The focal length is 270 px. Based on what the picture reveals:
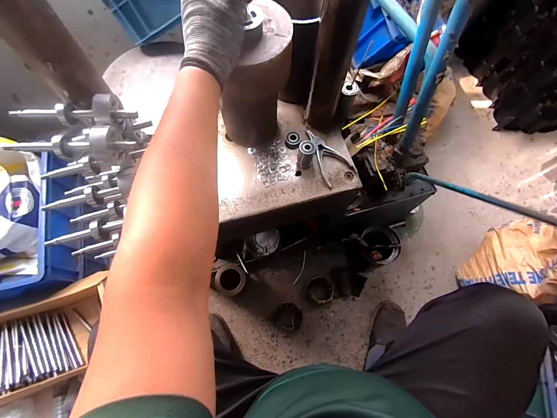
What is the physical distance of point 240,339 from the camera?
83.9cm

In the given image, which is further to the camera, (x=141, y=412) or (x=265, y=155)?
(x=265, y=155)

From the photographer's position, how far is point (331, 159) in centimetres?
58.1

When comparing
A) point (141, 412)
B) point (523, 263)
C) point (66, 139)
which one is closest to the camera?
point (141, 412)

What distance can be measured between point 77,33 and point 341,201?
39.05 inches

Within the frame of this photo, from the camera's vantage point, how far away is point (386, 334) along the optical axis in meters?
0.789

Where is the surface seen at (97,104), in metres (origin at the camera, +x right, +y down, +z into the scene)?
(-0.239, -0.138, 0.361)

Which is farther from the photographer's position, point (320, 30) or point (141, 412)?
point (320, 30)

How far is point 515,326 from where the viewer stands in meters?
0.421

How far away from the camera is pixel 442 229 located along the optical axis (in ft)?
3.230

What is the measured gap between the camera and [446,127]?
1136 millimetres

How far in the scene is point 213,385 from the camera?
23.1cm

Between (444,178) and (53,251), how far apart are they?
51.10 inches

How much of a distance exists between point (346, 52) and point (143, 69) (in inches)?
18.24

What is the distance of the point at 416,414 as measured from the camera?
1.206 feet

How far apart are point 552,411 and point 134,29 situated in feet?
4.403

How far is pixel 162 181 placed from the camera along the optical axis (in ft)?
0.820

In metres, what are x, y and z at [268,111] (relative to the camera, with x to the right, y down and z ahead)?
(-0.019, -0.189, 0.535)

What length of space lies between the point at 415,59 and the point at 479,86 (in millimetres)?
999

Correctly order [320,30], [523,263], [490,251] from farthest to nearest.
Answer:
[490,251] > [523,263] > [320,30]

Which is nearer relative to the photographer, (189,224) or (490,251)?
(189,224)

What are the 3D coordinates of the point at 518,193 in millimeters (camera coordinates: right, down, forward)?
(921, -59, 1050)

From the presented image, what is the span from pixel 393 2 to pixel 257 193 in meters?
0.485
